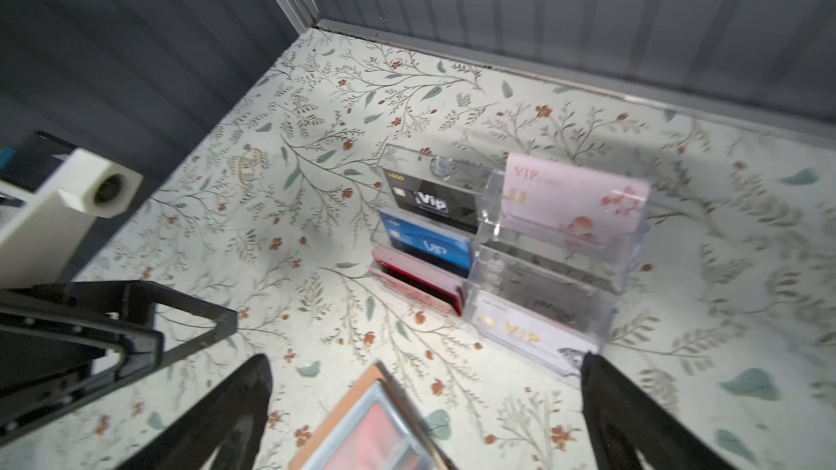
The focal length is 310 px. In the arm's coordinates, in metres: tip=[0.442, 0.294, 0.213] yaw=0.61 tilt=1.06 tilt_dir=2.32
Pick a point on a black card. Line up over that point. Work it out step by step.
Black card: at (442, 203)
Spot straight below the gripper: (482, 397)
Error right in the image ≈ -0.013 m
Error up in the image ≈ 0.128 m
Image right, in the arm's axes = (cos(yaw), sin(yaw)) = (cos(0.61), sin(0.61)) = (0.820, 0.573)
Image up, in the arm's axes = (-sin(yaw), cos(yaw)) = (-0.573, 0.820)
Move = error right · image right + error up · image up = -0.013 · (0.820, 0.573) + 0.128 · (-0.573, 0.820) = (-0.084, 0.098) m
Target = tip + move = (0.442, 0.294) + (-0.084, 0.098) = (0.358, 0.392) m
Distance to move = √((-0.084)² + 0.098²) = 0.129 m
Lined up to begin with (within 0.02 m)? 0.129 ≥ 0.02, so no
